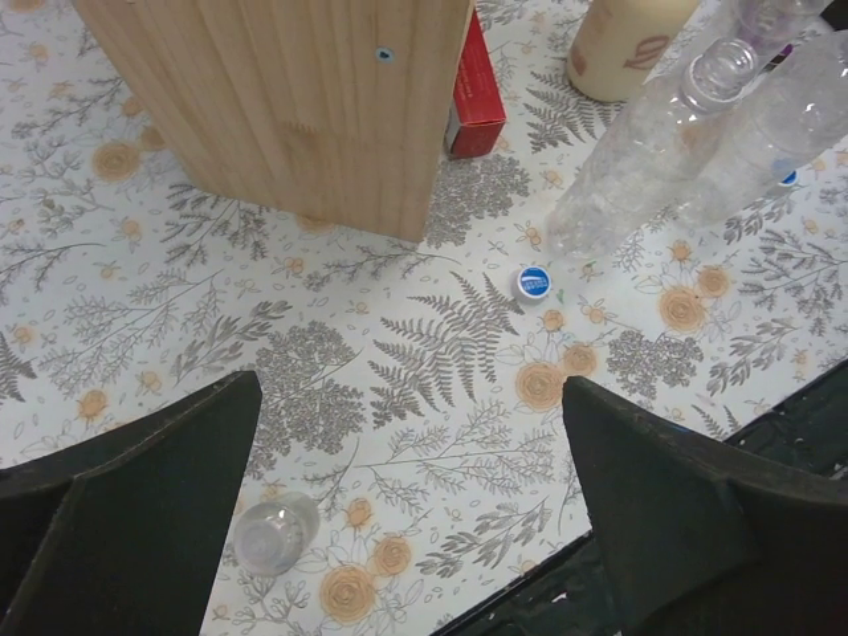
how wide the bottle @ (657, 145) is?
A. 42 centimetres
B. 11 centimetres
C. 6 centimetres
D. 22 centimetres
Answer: C
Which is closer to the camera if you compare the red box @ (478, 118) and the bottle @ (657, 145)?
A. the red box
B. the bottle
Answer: B
